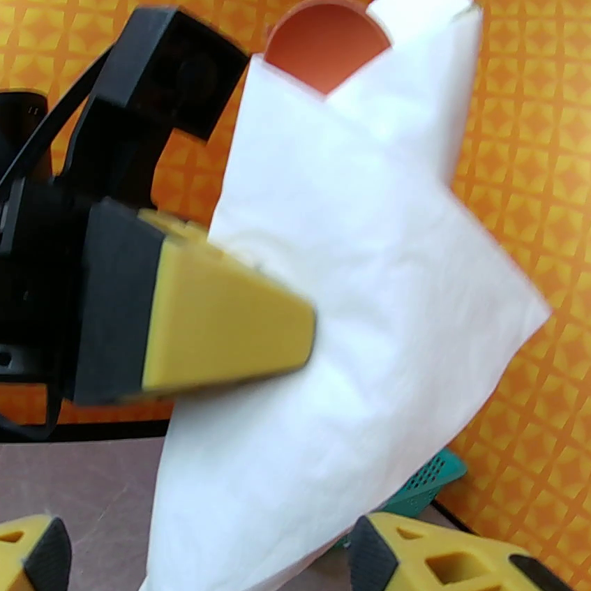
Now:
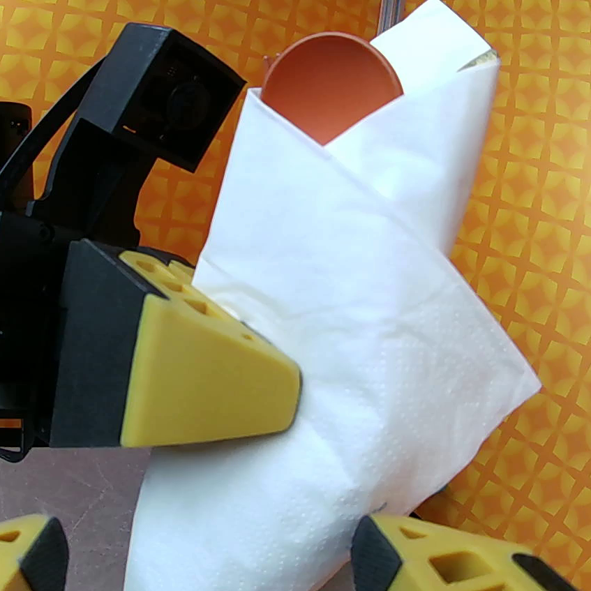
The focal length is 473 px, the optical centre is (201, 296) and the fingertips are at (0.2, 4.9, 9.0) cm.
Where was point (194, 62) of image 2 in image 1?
[200, 39]
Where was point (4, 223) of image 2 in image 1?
[27, 191]
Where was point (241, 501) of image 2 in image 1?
[263, 438]
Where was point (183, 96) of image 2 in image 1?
[192, 69]
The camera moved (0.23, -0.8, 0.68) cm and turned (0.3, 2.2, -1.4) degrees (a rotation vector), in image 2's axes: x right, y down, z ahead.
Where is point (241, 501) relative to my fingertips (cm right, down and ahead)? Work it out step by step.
Match in image 1: (263, 438)
Lens distortion: too large to triangulate
Depth by eye: about 9.6 cm
Right of the camera: about 0.9 cm
Down from the camera: about 4.5 cm
Offset = (right, down, depth) - fingertips = (0.9, 4.5, 9.6) - (0.2, 4.9, 9.0) = (0.7, -0.4, 0.6) cm
Between the fingers? maybe
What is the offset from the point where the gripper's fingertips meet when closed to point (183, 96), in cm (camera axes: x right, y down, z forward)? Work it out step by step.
Match in image 1: (192, 69)
Lens distortion: too large to triangulate
Depth by eye: about 16.0 cm
Right of the camera: about -0.6 cm
Down from the camera: about -7.3 cm
Offset = (right, down, depth) - fingertips = (-0.6, -7.3, 16.0) - (0.2, 4.9, 9.0) = (-0.8, -12.2, 7.0) cm
Between the fingers? no
